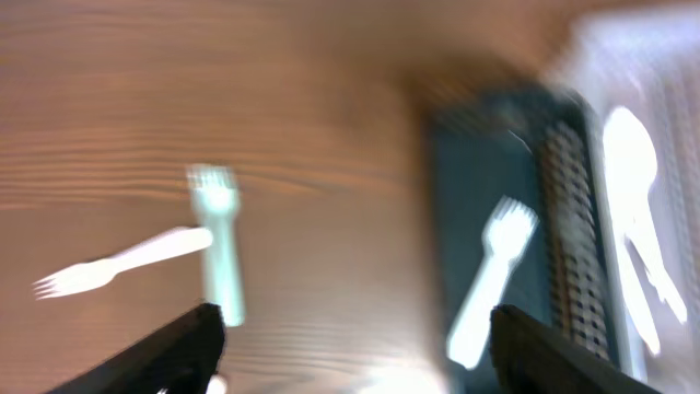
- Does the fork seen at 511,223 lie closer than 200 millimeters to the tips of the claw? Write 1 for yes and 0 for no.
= 0
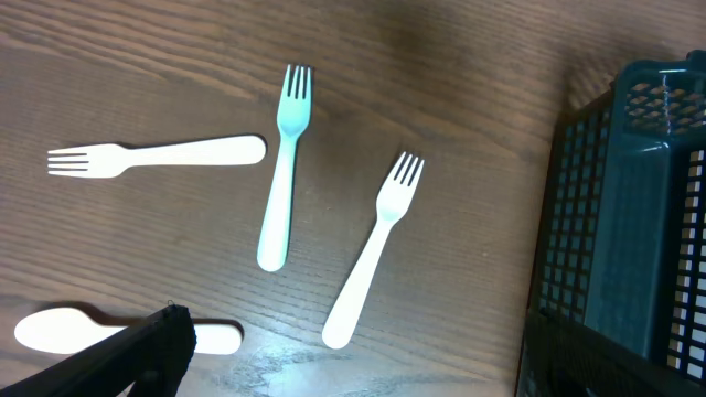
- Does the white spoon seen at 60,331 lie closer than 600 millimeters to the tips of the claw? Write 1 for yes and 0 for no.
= 1
